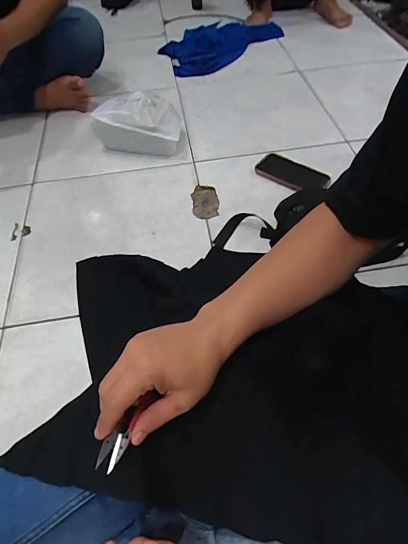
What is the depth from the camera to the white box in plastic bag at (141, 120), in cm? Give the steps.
Opposite edges: (90, 123), (181, 123)
Actual span across the view ~ 22.7 cm
Span in pixels = 181 - 90 = 91 px
Focal length ~ 360 px
Distance from the camera = focal length * actual span / span in pixels = 360 * 22.7 / 91 = 89.8 cm
